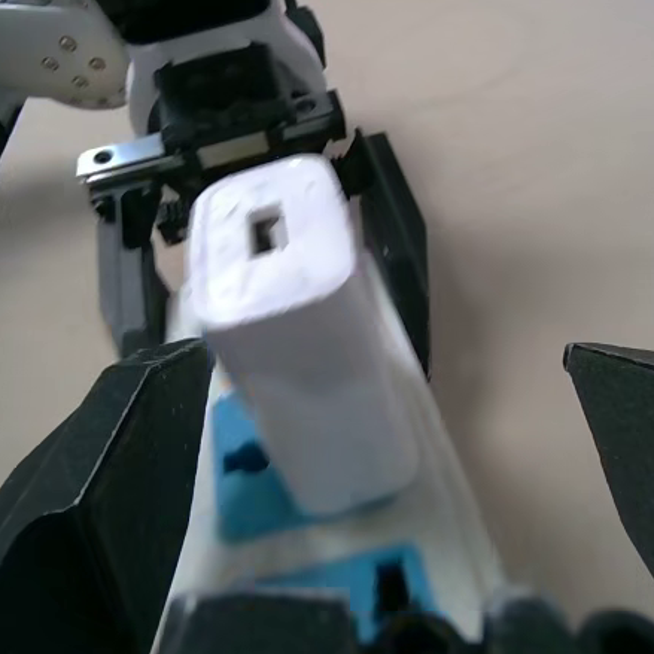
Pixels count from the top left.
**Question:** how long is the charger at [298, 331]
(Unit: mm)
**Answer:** around 70 millimetres

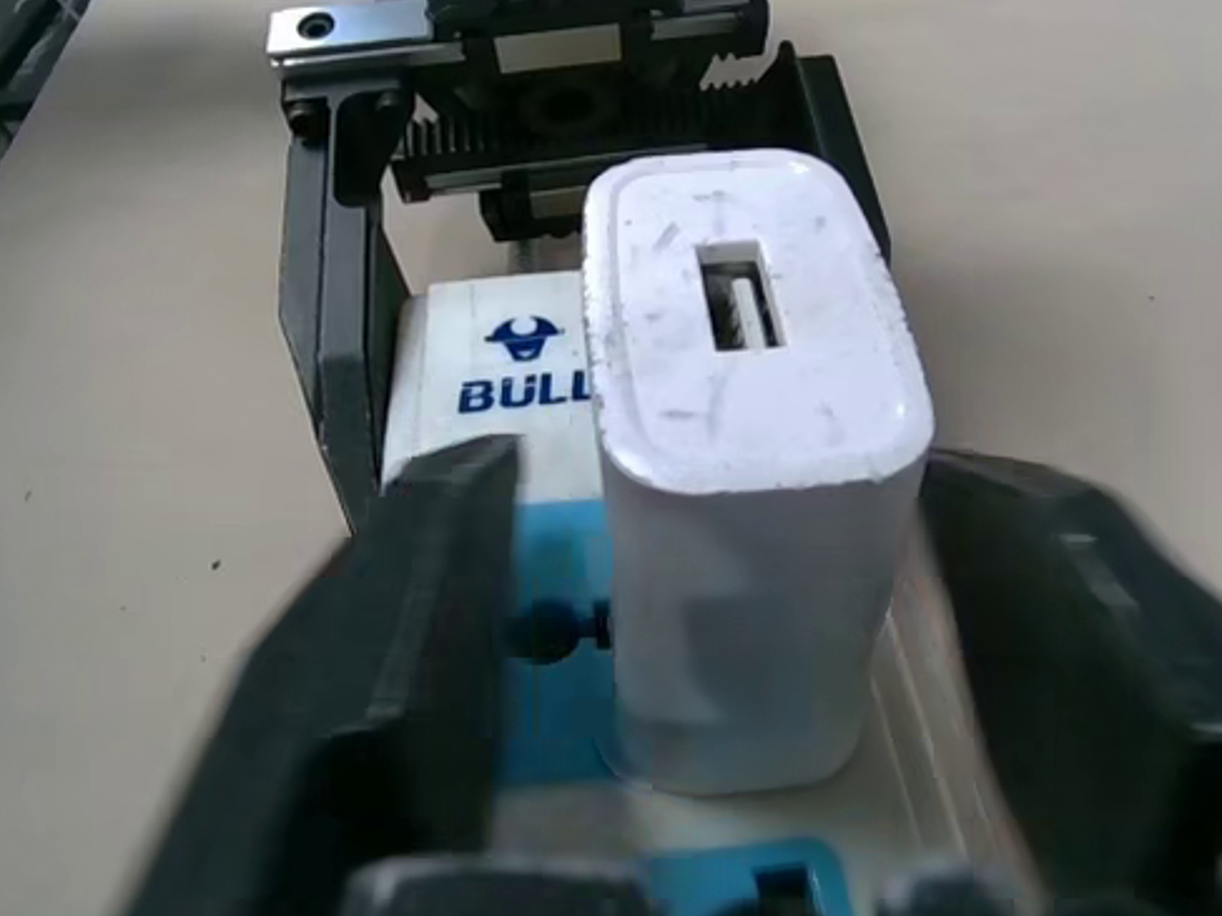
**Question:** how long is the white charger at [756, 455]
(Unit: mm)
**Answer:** around 67 millimetres

